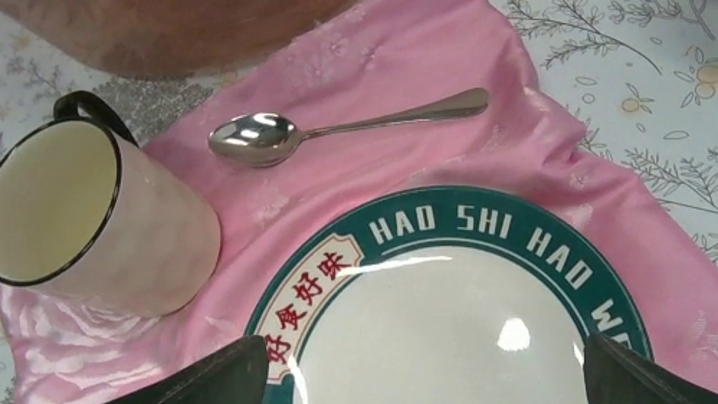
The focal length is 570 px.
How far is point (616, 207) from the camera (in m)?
0.27
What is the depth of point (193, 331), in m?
0.31
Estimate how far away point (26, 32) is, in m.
0.46
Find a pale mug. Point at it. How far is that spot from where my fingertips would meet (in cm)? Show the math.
Where the fingertips would meet: pixel (424, 349), depth ≈ 14.9 cm
Pale mug: pixel (85, 220), depth ≈ 28.3 cm
Forward = object depth - fingertip depth = 28.3 - 14.9 = 13.4 cm
Right of the fingertips ≈ -17.2 cm
Down from the fingertips ≈ -4.7 cm
Total distance = √(forward² + right² + down²) = √(13.4² + (-17.2)² + (-4.7)²) = 22.3 cm
